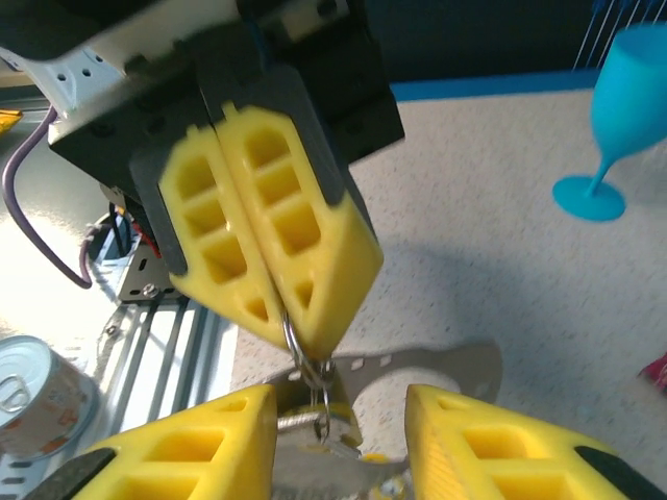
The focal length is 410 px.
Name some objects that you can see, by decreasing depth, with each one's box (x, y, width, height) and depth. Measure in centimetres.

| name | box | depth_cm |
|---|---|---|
| blue wine glass | [552, 23, 115, 199] | 33.9 |
| tin can | [0, 335, 98, 124] | 28.7 |

